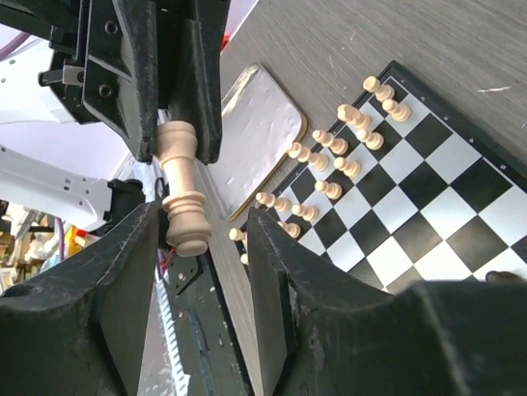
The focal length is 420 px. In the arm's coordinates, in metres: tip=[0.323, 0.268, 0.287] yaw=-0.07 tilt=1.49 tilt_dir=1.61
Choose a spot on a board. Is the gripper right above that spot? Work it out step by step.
Board: at (463, 174)
Going straight down, the gripper lands at: (490, 312)
Error right in the image: about 0.014 m (measured parallel to the ground, though from here the point appears left of the landing spot)
Error up in the image: about 0.104 m
Image right, in the arm's axes = (cos(yaw), sin(yaw)) = (cos(-0.07), sin(-0.07)) = (0.998, -0.070)
Image up, in the arm's axes = (-sin(yaw), cos(yaw)) = (0.070, 0.998)
Move = error right * image right + error up * image up = 0.014 * (0.998, -0.070) + 0.104 * (0.070, 0.998) = (0.021, 0.103) m
Goal = tip + move = (0.323, 0.268) + (0.021, 0.103) = (0.344, 0.371) m
Distance to move = sqrt(0.021^2 + 0.103^2) = 0.105 m
Lined up (within 0.02 m)? 0.105 >= 0.02, so no
